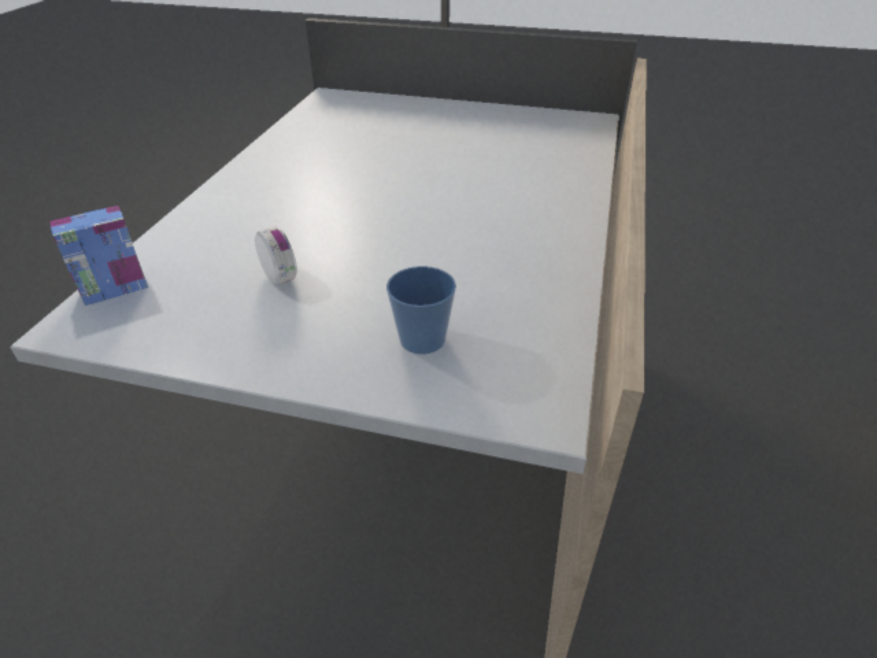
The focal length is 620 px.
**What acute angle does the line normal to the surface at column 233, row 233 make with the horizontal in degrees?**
about 90°

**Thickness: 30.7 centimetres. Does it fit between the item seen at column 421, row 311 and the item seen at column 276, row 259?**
no

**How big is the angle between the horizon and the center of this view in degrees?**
about 40°

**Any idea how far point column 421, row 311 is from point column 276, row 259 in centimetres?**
about 26.5 centimetres

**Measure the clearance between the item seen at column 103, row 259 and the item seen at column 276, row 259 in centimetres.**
about 16.9 centimetres

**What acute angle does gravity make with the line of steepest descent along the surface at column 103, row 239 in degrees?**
about 0°

